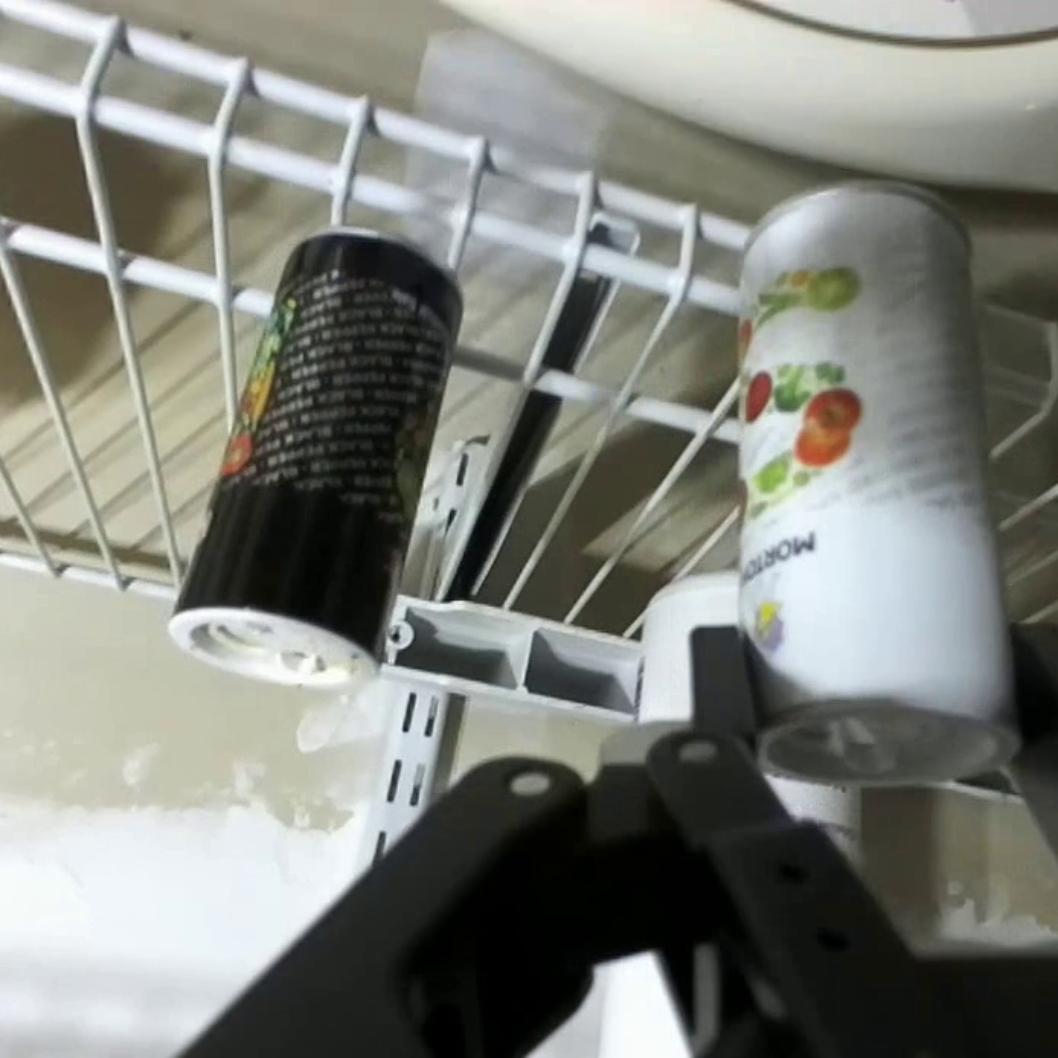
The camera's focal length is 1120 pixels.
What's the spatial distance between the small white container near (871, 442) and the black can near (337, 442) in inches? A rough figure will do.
4 inches
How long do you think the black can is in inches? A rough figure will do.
4 inches
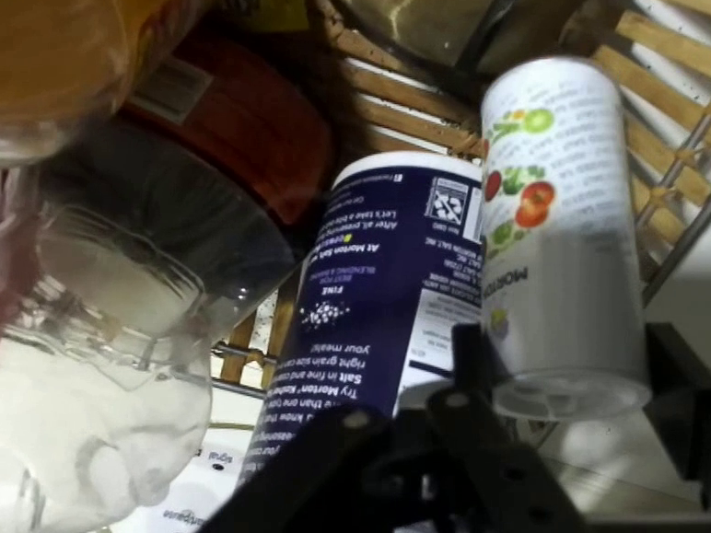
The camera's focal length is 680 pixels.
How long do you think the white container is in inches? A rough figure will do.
4 inches
